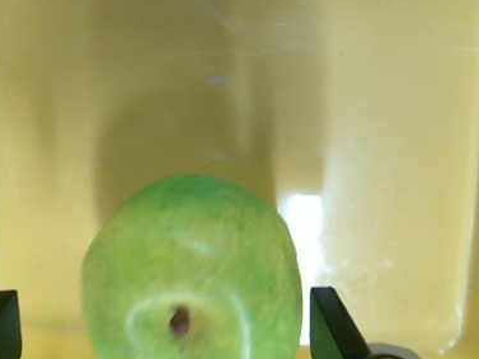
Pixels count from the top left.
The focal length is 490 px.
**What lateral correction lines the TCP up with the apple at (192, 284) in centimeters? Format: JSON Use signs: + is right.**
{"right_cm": 0.9}

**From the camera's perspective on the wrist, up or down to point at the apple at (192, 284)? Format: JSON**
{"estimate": "up"}

